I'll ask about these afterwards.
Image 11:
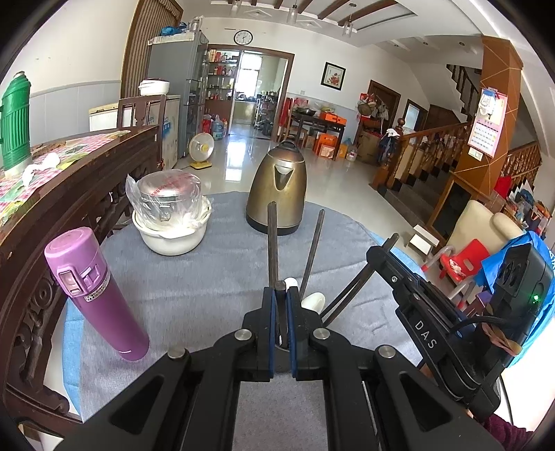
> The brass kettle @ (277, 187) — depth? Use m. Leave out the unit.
0.49
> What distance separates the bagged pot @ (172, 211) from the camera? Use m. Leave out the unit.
0.36
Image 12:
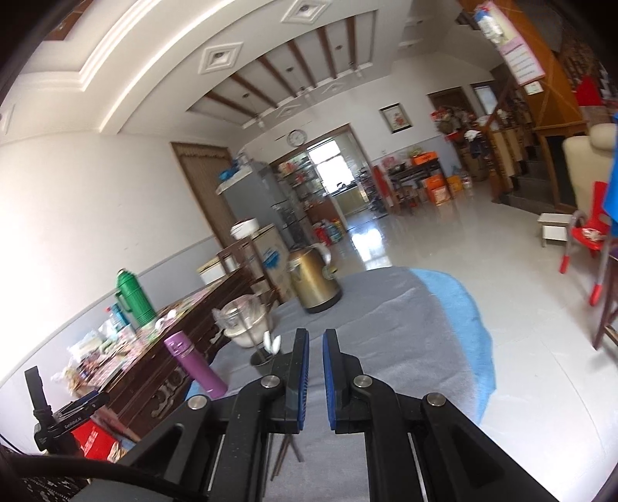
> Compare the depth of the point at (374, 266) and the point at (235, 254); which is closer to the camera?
point at (235, 254)
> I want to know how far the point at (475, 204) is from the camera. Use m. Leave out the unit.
2.69
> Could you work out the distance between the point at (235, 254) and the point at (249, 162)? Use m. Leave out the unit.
1.73
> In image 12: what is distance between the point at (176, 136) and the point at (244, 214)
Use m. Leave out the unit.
1.59
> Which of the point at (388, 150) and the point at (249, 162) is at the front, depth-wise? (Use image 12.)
point at (249, 162)
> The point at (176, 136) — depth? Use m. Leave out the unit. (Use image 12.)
2.53
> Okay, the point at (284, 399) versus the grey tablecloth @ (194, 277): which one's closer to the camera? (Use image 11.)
point at (284, 399)
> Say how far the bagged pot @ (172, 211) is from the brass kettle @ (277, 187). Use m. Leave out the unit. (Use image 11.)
0.25
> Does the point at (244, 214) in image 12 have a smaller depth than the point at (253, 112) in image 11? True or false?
true
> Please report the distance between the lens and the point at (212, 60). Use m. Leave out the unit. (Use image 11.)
3.01
